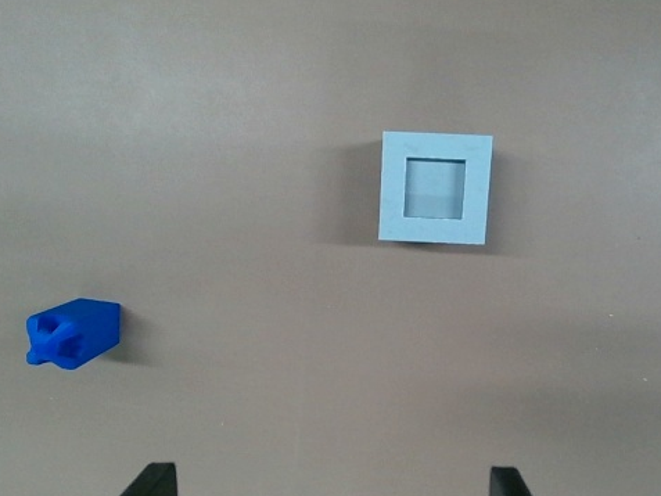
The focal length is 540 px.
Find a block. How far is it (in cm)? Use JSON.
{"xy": [435, 173], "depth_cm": 45.6}
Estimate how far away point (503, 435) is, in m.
0.568
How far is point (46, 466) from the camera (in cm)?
59.2
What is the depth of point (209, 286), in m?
0.548
